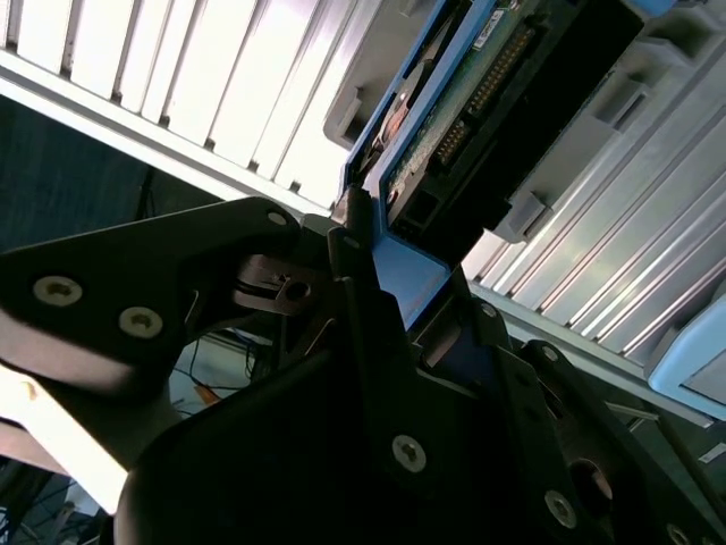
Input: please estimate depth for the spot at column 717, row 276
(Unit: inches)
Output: 17.2 in from the camera.
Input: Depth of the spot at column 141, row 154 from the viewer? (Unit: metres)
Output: Maybe 0.382 m.
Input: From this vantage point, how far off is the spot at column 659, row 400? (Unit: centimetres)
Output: Depth: 52.4 cm.
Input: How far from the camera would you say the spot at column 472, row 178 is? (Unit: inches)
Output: Its depth is about 5.0 in.
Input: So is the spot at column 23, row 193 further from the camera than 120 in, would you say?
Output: no
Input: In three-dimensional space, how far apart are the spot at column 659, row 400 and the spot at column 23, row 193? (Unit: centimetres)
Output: 156.0 cm or so.
